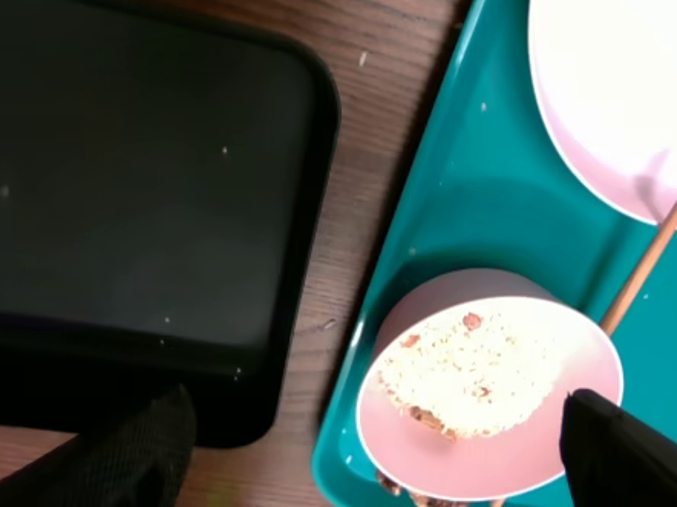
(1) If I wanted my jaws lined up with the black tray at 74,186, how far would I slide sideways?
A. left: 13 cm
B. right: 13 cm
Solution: A.
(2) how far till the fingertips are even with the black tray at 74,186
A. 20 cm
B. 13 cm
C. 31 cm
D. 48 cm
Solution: B.
